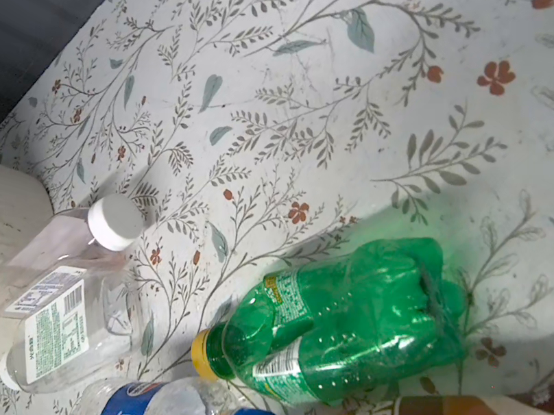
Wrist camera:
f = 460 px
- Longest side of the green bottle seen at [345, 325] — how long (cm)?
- About 15.5 centimetres
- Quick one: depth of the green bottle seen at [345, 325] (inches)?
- About 8.2 inches
